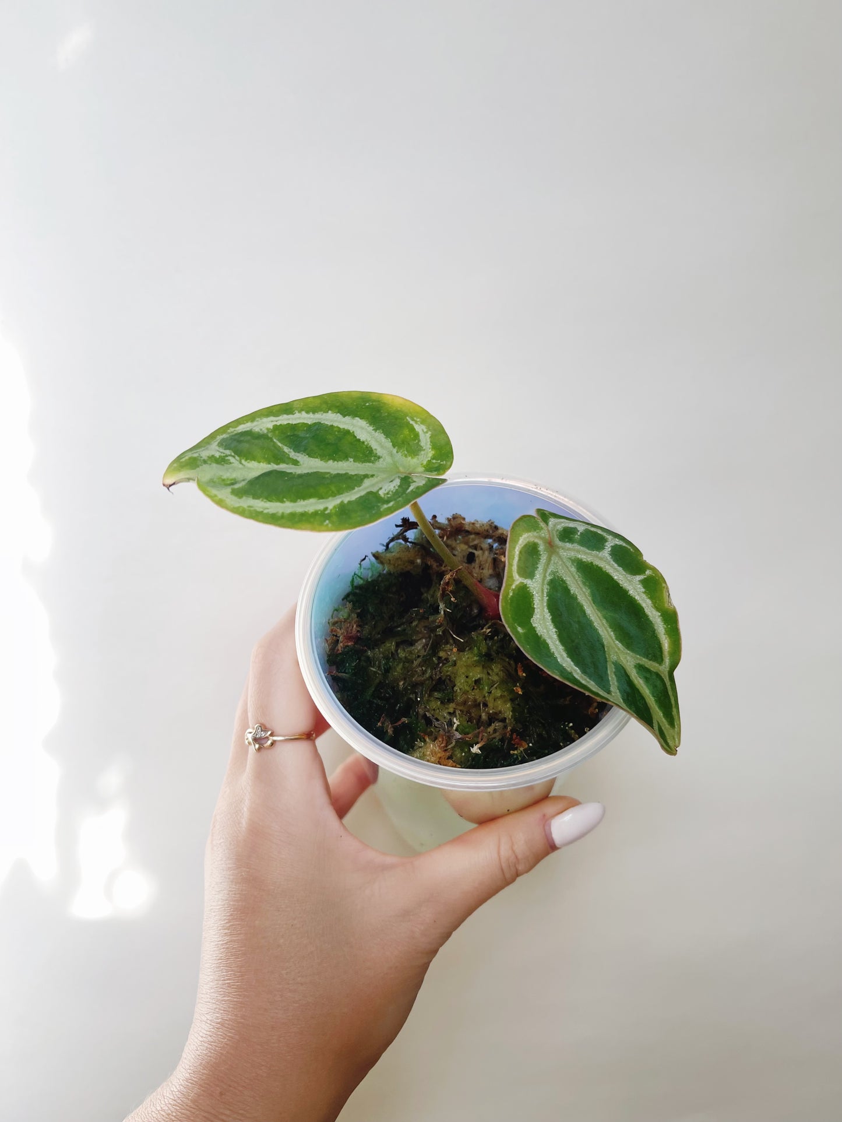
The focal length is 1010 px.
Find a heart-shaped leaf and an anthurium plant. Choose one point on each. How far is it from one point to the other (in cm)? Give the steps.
Heart-shaped leaf: pixel (321, 460), depth ≈ 24.3 cm
Anthurium plant: pixel (545, 553), depth ≈ 24.6 cm
Offset across the image ≈ 5.9 cm
Depth offset = 24.6 − 24.3 = 0.3 cm
Total distance = √(offset across the image² + depth offset²) = √(5.9² + 0.3²) = 5.9 cm
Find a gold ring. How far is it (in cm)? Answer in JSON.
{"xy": [269, 737], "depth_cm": 31.1}
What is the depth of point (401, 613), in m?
0.296
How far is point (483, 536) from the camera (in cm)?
30.0
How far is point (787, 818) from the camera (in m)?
0.379
